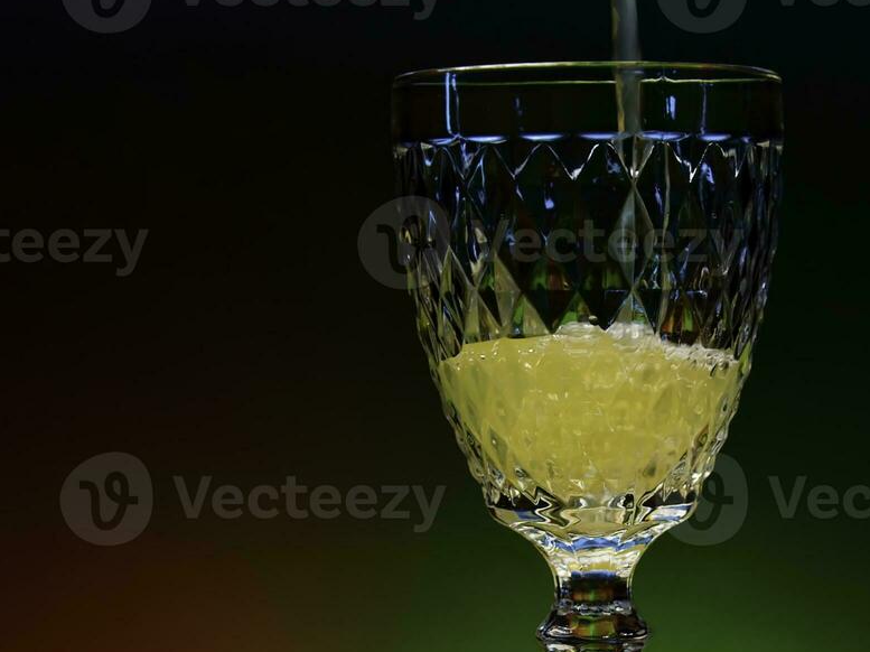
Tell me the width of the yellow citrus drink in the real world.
60 mm.
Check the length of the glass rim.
82 mm.
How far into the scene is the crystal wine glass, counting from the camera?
704 mm.
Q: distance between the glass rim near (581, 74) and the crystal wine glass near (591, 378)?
65 mm.
